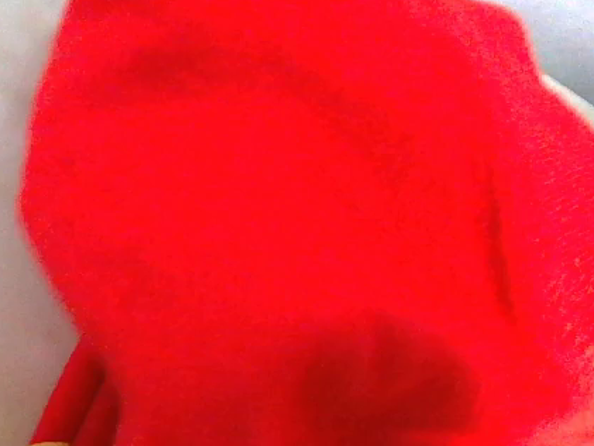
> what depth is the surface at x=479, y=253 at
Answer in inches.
3.8 inches
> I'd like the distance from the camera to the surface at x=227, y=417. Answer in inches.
3.2 inches
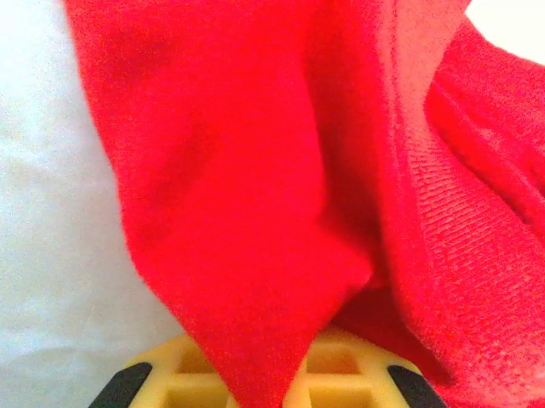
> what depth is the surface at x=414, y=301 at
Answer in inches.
2.6 inches
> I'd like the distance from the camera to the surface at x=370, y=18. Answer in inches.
2.5 inches
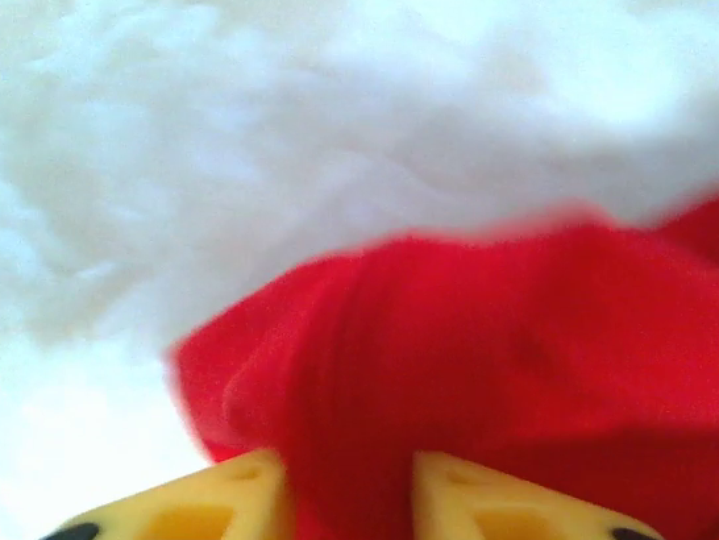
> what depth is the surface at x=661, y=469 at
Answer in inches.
4.6 inches
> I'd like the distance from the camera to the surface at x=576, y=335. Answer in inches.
4.9 inches
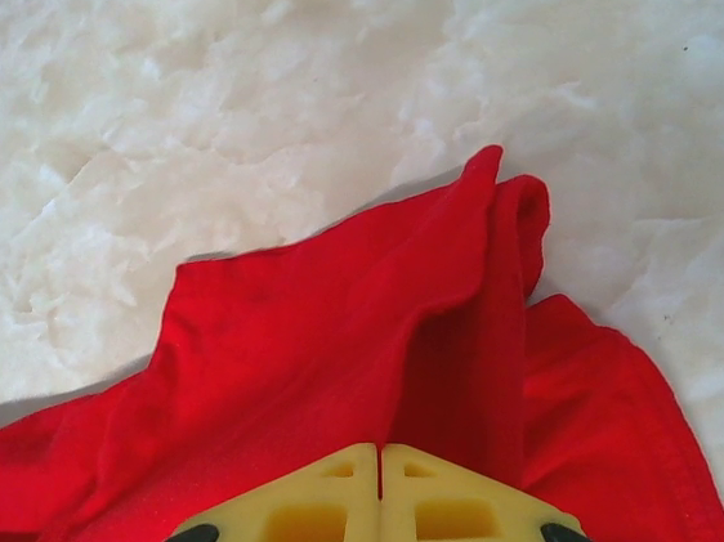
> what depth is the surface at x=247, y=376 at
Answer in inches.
8.7 inches
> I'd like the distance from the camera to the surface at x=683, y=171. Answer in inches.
7.4 inches
